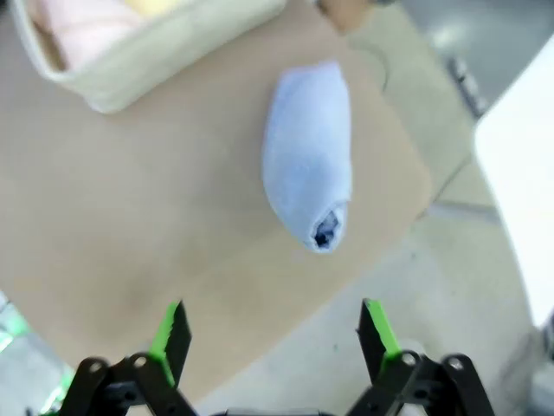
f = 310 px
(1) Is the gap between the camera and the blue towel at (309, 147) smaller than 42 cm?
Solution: Yes.
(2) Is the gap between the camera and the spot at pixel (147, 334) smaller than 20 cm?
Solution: No.
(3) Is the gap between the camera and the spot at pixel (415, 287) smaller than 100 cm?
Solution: No.
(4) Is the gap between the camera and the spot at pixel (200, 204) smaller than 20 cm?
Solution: No.
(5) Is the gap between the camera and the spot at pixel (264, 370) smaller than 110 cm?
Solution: No.
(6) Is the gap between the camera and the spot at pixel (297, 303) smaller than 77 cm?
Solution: Yes.
